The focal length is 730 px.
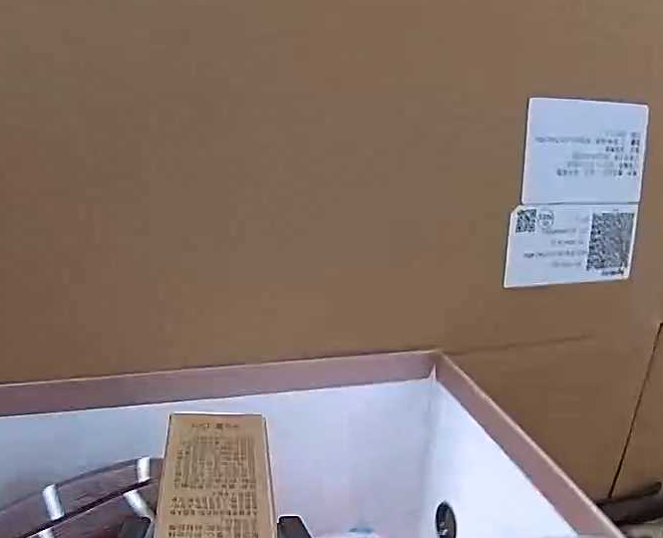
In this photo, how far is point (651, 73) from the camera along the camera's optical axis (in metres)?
0.336

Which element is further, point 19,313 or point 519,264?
point 519,264

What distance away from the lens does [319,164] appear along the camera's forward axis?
30.0 cm

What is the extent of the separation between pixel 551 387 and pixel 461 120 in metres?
0.149

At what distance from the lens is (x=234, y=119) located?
284mm

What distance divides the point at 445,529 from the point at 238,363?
0.408 ft

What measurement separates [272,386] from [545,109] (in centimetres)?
17.4

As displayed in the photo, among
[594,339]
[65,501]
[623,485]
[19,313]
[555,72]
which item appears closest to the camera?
[65,501]

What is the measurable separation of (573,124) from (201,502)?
0.271 m

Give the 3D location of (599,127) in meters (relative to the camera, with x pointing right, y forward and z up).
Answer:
(0.128, 0.335, 0.069)

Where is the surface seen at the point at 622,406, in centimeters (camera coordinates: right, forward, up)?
(16.8, 39.8, -7.4)

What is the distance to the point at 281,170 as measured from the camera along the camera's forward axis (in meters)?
0.296

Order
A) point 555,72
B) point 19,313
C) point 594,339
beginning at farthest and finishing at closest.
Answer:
1. point 594,339
2. point 555,72
3. point 19,313

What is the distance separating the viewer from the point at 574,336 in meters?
0.368

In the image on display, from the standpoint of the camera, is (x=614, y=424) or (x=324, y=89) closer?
(x=324, y=89)

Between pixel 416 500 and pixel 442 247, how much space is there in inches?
4.91

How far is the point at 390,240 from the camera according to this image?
1.050 feet

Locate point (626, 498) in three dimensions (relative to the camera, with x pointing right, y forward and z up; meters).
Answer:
(0.191, 0.431, -0.138)

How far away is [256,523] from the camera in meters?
0.117

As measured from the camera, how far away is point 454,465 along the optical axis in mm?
324

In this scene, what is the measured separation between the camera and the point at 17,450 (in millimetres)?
288

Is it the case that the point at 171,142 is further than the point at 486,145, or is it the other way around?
the point at 486,145

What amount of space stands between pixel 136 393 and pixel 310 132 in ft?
0.424
